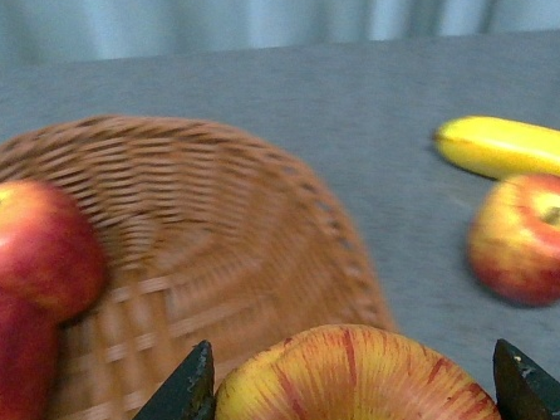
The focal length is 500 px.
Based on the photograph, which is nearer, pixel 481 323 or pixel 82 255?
pixel 82 255

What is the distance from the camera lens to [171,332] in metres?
0.260

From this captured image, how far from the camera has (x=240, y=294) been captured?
0.275m

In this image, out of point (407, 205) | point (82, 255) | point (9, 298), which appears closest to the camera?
point (9, 298)

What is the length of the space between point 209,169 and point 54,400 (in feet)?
0.471

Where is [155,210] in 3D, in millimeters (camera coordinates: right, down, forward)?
(-77, 1, 312)

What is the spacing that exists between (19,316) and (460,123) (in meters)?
0.298

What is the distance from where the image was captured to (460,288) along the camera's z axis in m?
0.293

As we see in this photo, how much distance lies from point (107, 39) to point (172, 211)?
23.9 cm

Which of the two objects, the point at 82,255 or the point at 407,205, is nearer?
the point at 82,255

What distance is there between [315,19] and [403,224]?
0.268 metres

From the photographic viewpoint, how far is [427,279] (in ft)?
0.977

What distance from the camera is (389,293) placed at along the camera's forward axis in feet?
0.953

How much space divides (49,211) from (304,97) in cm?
25.6

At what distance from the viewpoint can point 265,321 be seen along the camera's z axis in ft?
0.865

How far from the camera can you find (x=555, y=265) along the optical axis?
0.243 m

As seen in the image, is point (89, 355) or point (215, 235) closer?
point (89, 355)

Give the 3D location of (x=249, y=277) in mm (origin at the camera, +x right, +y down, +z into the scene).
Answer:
(-17, 38, 282)

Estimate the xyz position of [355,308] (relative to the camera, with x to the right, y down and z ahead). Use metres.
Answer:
(0.033, 0.042, 0.212)

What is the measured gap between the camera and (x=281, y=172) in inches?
10.42

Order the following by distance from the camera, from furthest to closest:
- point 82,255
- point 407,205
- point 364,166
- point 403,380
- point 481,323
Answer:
point 364,166, point 407,205, point 481,323, point 82,255, point 403,380

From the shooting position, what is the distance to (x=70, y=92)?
1.439 feet

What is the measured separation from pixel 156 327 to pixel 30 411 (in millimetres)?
75
